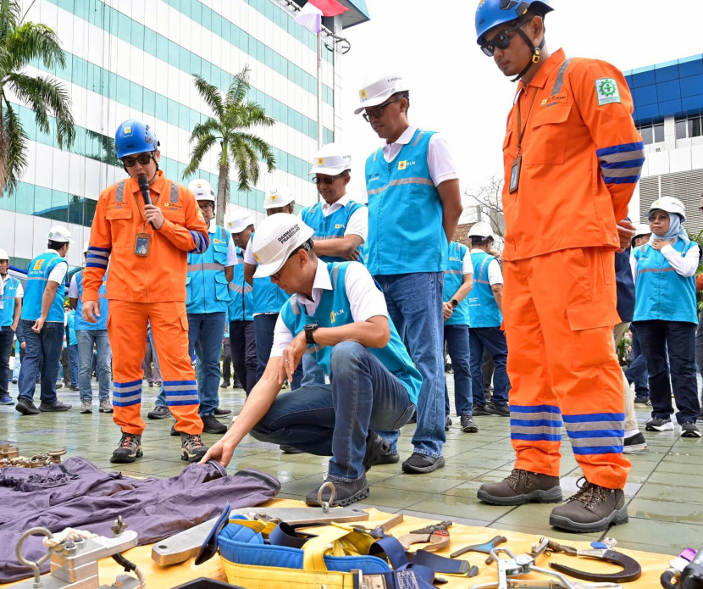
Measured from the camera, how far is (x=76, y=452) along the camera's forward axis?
210 inches

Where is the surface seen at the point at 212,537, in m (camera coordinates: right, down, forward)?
(-0.49, 0.86, 2.30)

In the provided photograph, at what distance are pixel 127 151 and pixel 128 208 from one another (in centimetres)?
43

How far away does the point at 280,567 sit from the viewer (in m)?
2.07

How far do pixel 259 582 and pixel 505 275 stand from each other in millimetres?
2055

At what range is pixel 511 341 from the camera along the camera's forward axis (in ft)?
11.3

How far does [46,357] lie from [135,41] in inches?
1114

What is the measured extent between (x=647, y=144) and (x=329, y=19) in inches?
1058

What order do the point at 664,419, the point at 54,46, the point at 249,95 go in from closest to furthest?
the point at 664,419 < the point at 54,46 < the point at 249,95

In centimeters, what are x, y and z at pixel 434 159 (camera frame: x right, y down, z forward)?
(56, -92, 443)

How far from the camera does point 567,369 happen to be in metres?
3.02

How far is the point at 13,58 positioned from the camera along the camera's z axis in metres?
23.6

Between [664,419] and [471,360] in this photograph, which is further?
[471,360]

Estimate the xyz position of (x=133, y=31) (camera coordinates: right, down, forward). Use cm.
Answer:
(-1111, -1337, 3319)

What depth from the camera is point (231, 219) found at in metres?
8.14

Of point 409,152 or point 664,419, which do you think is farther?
point 664,419

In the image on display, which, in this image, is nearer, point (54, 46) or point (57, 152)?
point (54, 46)

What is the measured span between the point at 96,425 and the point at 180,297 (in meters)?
3.12

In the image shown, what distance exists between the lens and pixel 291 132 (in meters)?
45.4

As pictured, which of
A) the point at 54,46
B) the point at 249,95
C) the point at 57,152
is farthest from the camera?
the point at 249,95

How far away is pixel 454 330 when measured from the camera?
7.27m

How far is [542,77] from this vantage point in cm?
329

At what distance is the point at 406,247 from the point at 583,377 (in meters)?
1.72
